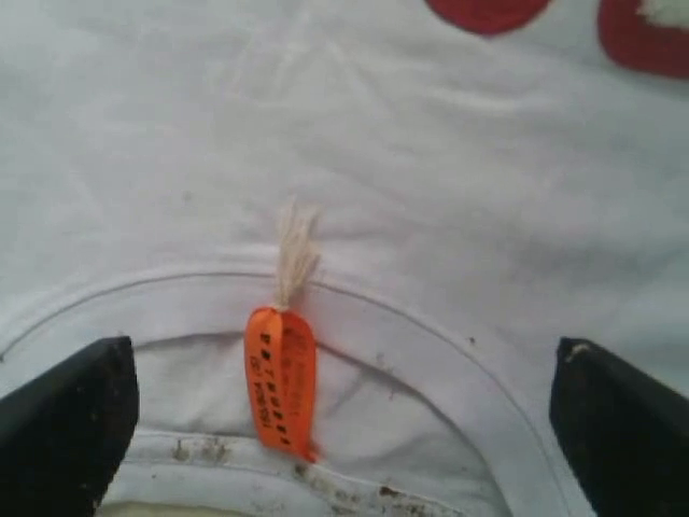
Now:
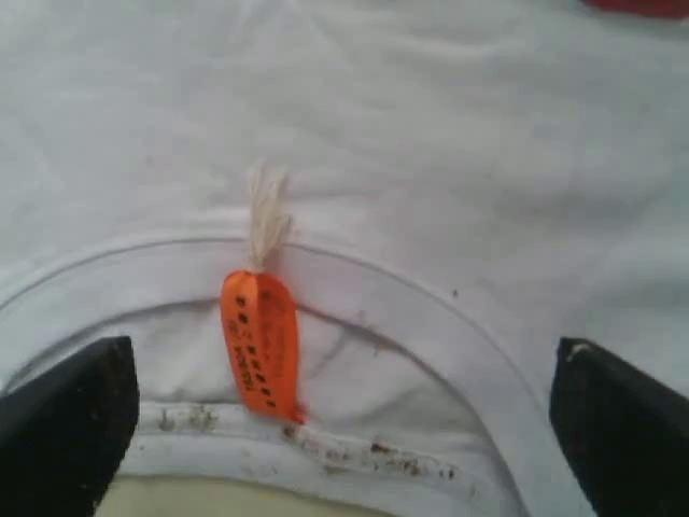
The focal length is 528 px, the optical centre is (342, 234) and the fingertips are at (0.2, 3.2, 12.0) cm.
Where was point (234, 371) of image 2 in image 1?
[252, 406]
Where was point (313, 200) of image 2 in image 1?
[341, 241]
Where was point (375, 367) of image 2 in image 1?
[390, 410]
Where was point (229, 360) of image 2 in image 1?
[248, 395]
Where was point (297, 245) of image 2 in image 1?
[323, 284]
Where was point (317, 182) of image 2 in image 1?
[346, 223]
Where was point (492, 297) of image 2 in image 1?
[508, 347]
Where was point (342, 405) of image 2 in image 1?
[355, 446]
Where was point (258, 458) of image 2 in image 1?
[268, 493]
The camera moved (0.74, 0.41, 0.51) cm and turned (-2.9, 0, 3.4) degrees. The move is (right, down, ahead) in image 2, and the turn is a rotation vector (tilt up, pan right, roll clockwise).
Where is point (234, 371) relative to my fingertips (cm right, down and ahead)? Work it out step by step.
Same point in image 1: (252, 406)
Lens distortion: small
Corrected for the turn = (252, 406) rotated by (2.9, 0, -3.4) degrees = (263, 382)
Shift in x = 263 - 234 = 29 px
Pixels from centre = 263 - 342 = -79 px
Depth = (focal length · move right - pixels from centre · move ahead) / shift = (528 · 0.74 - (-79) · 0.51) / 29 = (390.72 - (-40.29)) / 29 = 431.01 / 29 = 14.9 cm
Right of the camera = (x - centre x) · depth / focal length = (234 - 342) · 14.9 / 528 = -3.0 cm
Down from the camera = (y - centre y) · depth / focal length = (371 - 234) · 14.9 / 528 = 3.9 cm
Offset = (right, down, depth) - fingertips = (-3.0, 3.9, 14.9) - (0.2, 3.2, 12.0) = (-3.2, 0.7, 2.9) cm
Between the fingers? no
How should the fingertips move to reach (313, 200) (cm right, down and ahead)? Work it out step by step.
Same point in image 1: (341, 241)
Lens distortion: small
Corrected for the turn = (341, 241) rotated by (2.9, 0, -3.4) degrees = (341, 214)
Shift in x = 341 - 313 = 28 px
Pixels from centre = 341 - 342 = -1 px
Depth = (focal length · move right - pixels from centre · move ahead) / shift = (528 · 0.74 - (-1) · 0.51) / 28 = (390.72 - (-0.51)) / 28 = 391.23 / 28 = 14.0 cm
Right of the camera = (x - centre x) · depth / focal length = (313 - 342) · 14.0 / 528 = -0.8 cm
Down from the camera = (y - centre y) · depth / focal length = (200 - 234) · 14.0 / 528 = -0.9 cm
Offset = (right, down, depth) - fingertips = (-0.8, -0.9, 14.0) - (0.2, 3.2, 12.0) = (-1.0, -4.1, 2.0) cm
Between the fingers? no
